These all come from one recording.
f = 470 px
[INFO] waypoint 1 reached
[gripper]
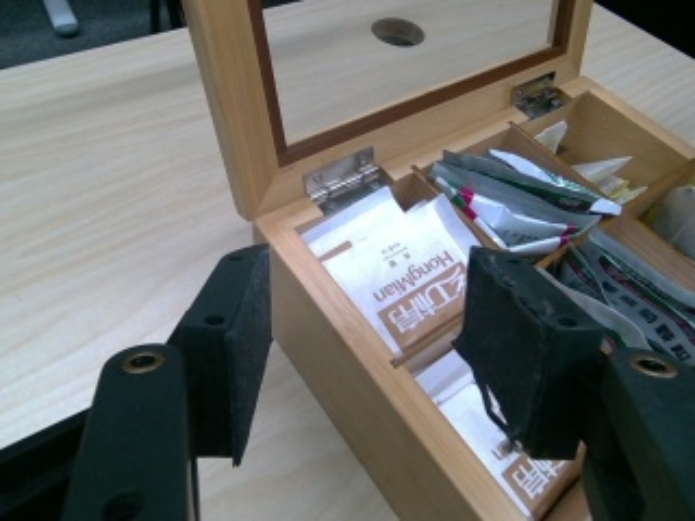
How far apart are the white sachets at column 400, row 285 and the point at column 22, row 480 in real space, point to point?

Around 5.9 in

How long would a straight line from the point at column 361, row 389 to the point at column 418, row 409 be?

Around 1.0 in

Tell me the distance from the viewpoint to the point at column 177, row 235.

Around 10.6 in

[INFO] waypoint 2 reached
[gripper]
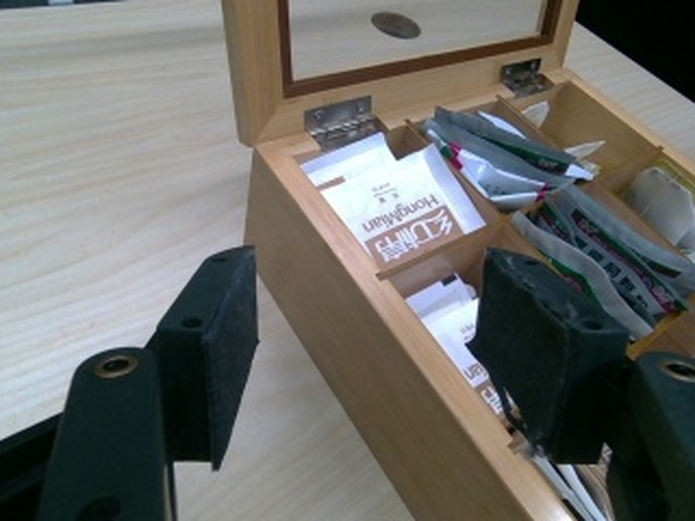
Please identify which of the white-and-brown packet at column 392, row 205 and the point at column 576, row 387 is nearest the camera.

The point at column 576, row 387

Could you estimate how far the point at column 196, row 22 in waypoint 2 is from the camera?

Around 15.1 in

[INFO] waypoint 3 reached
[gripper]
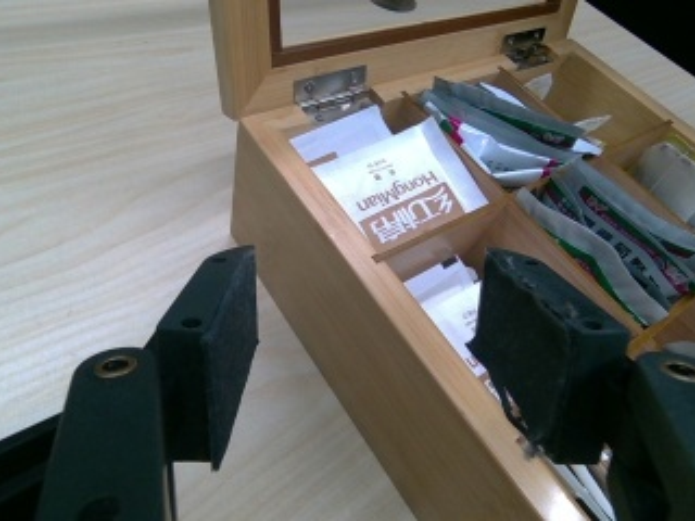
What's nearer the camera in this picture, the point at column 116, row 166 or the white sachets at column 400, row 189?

The white sachets at column 400, row 189

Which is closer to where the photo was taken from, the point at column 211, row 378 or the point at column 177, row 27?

The point at column 211, row 378

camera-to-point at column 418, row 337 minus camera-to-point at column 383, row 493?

Around -1.7 in

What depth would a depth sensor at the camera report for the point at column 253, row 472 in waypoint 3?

Around 7.1 in

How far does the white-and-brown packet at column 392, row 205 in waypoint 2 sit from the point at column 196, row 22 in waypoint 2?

Around 11.2 in

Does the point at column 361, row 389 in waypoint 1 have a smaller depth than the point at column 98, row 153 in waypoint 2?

Yes

